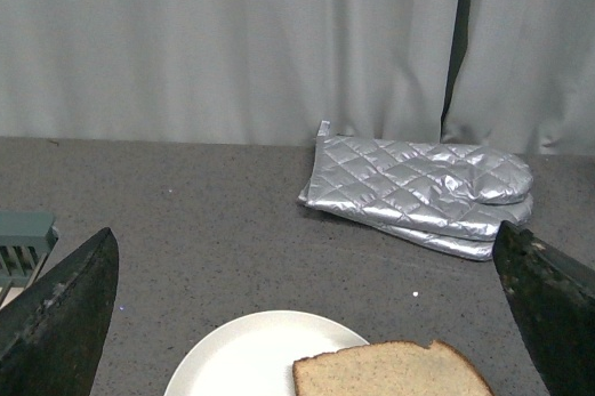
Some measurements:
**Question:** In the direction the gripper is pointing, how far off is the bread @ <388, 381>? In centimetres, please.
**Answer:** 12.3 cm

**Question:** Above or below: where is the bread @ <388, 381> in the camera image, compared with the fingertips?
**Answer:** Below

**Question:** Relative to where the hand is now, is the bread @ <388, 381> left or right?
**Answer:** Right

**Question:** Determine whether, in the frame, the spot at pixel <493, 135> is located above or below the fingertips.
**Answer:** Above

